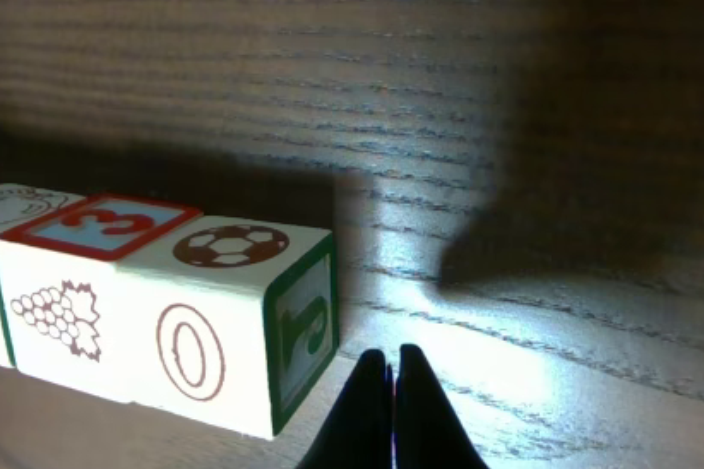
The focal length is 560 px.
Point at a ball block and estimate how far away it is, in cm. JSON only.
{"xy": [225, 310], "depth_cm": 8.9}
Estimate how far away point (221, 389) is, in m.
0.094
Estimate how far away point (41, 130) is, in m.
0.132
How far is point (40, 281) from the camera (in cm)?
10.3
